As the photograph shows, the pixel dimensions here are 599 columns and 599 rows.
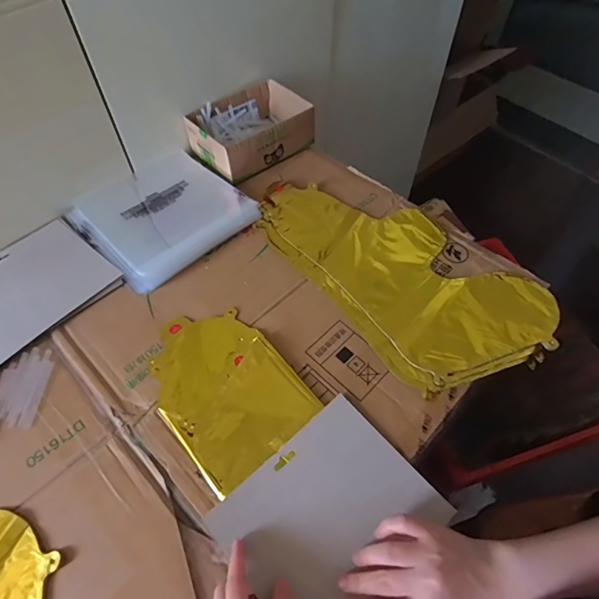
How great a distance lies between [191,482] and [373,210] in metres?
0.467

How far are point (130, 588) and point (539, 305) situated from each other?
575 millimetres

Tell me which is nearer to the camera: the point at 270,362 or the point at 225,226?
the point at 270,362

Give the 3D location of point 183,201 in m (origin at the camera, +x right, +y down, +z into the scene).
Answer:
(-0.183, -0.154, 0.660)

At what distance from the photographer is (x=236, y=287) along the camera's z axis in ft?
1.898

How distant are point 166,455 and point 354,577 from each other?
0.222m

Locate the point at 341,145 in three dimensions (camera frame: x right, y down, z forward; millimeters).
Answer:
(138, -512, 1396)

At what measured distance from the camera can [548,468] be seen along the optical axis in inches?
56.40

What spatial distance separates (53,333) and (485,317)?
56.3 centimetres

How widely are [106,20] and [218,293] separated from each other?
382 mm

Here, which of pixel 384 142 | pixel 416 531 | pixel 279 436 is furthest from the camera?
pixel 384 142

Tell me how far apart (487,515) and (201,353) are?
58.7cm

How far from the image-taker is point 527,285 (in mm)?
587

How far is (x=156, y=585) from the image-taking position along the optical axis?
38.5 cm

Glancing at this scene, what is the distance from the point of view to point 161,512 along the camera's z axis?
1.382 ft

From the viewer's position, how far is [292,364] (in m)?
0.512

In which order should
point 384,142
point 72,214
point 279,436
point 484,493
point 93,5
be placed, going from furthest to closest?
point 384,142
point 484,493
point 72,214
point 93,5
point 279,436

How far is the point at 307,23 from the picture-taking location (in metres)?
0.770

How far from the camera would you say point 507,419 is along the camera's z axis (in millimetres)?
829

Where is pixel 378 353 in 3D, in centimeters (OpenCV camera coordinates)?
(9.9, 6.7, 52.4)

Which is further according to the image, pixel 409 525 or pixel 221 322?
pixel 221 322

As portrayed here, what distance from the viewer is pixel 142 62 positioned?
0.616 m

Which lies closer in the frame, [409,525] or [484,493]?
[409,525]
